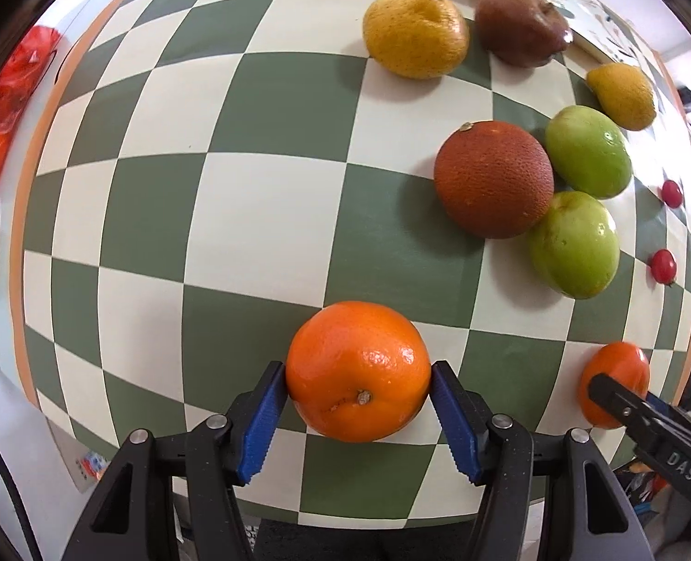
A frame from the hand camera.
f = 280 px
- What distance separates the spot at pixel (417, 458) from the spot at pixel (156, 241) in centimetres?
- 20.0 cm.
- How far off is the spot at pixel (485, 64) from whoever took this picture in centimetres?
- 12.8 cm.
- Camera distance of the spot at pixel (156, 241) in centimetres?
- 13.6 cm.
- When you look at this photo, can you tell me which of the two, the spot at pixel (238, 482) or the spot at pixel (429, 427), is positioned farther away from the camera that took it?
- The spot at pixel (429, 427).
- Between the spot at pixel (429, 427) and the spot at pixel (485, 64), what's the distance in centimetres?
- 23.2 cm.
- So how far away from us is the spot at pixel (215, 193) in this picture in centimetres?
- 13.4 cm.
